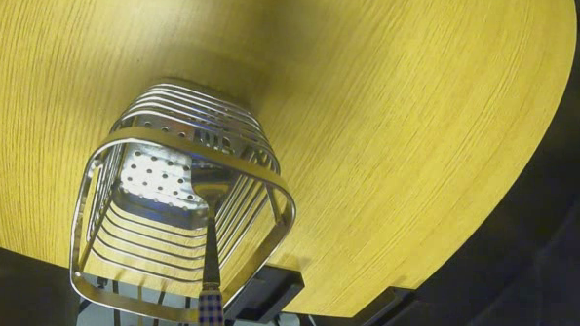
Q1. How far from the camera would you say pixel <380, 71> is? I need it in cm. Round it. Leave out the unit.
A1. 20

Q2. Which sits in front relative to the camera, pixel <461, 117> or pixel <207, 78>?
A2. pixel <207, 78>

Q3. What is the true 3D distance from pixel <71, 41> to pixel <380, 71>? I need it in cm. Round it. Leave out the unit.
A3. 19

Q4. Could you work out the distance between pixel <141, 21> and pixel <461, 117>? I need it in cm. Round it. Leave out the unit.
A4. 24

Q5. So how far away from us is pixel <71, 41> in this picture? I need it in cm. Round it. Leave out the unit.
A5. 15

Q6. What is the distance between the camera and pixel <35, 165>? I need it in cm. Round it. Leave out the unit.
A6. 18

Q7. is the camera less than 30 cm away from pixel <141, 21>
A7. Yep.

